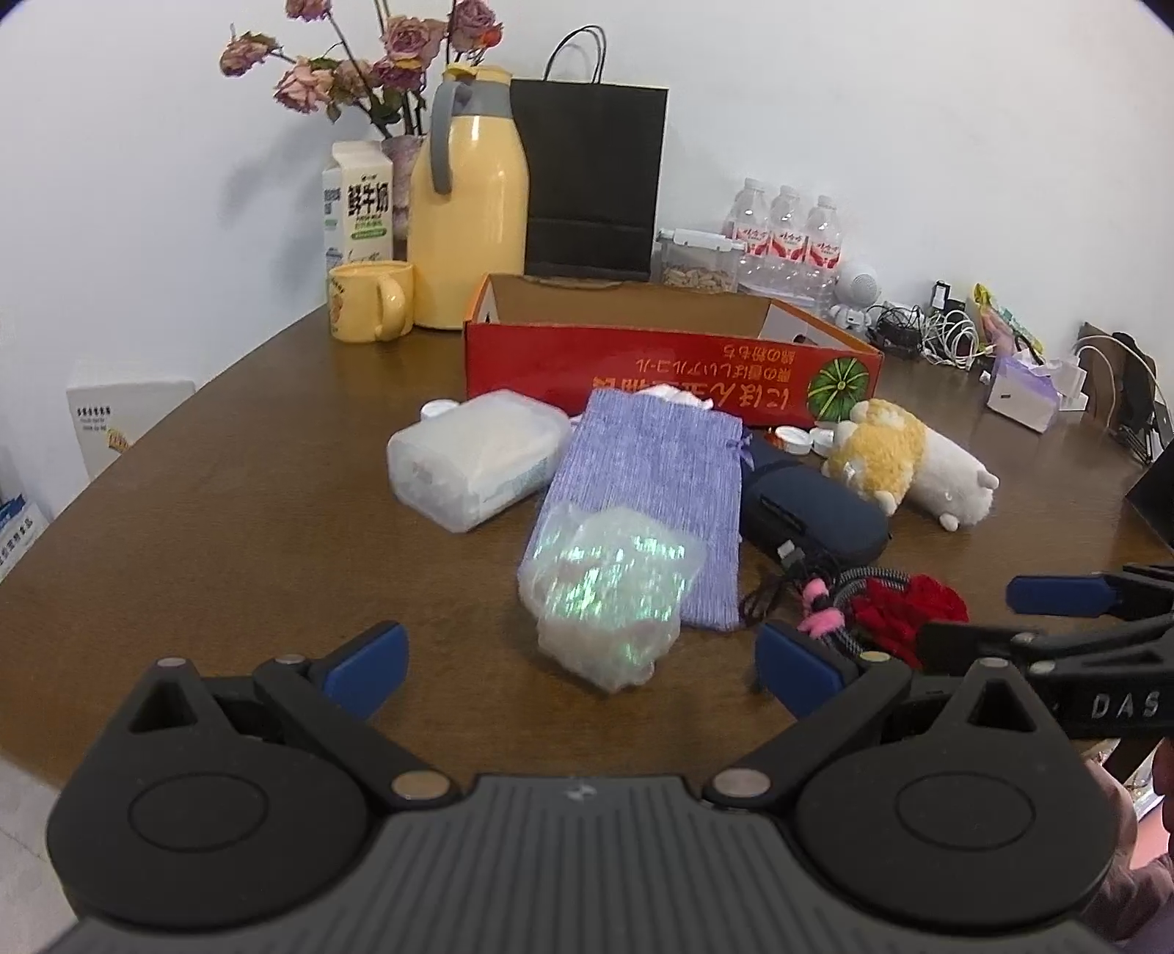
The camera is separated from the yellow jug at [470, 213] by 20.9in.
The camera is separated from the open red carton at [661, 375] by 15.0in.
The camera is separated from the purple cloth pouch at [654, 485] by 11.2in.
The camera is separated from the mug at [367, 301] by 20.4in.
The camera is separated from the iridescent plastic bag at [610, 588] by 6.8in.
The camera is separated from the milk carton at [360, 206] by 22.7in.
